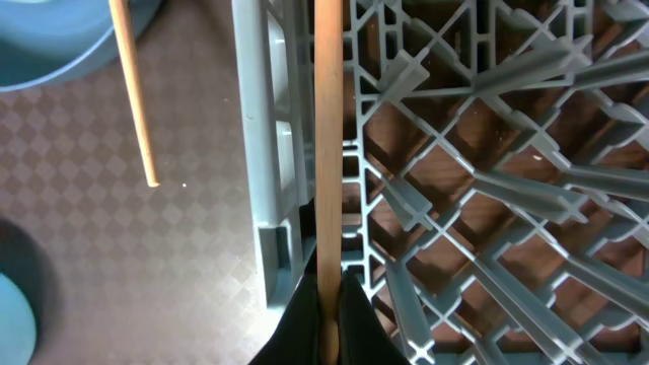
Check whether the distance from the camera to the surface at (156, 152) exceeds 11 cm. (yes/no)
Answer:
yes
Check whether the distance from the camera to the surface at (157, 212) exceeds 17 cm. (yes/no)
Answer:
yes
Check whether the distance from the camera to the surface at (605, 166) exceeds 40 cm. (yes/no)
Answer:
no
